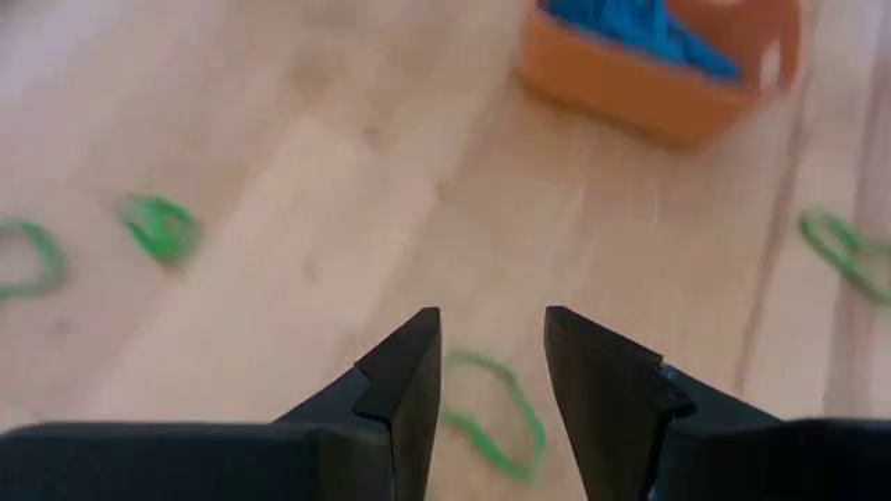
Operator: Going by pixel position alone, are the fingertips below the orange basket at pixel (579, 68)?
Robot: Yes.
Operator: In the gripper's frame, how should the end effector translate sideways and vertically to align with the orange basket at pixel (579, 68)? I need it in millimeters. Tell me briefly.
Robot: Move 63 mm to the right and 68 mm up.
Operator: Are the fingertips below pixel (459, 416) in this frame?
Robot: No.
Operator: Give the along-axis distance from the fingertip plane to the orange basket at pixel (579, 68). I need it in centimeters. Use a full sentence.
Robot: Along where the gripper points, the separation between its tips and the orange basket at pixel (579, 68) is 17.8 cm.
